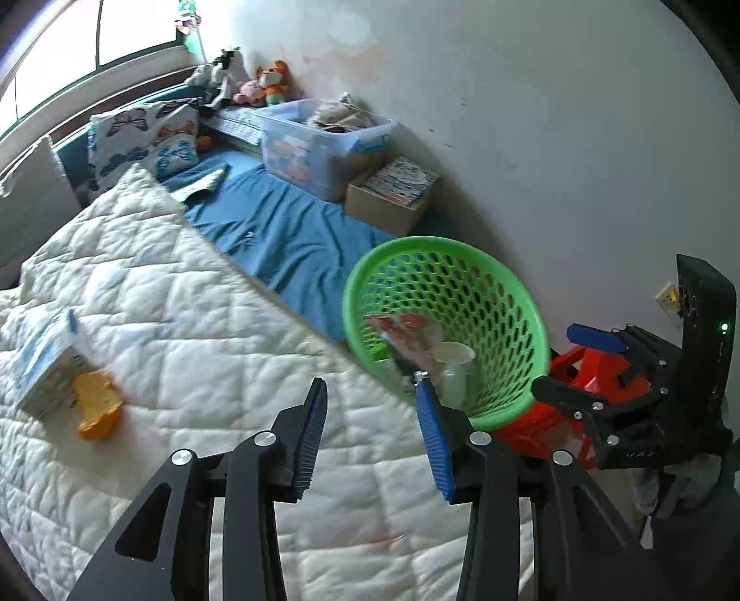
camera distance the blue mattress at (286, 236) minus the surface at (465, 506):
0.577 m
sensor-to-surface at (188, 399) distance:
0.182 m
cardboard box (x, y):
(388, 203)
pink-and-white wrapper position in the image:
(402, 332)
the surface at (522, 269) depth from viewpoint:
0.886 m
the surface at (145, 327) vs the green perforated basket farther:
The green perforated basket
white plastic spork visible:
No
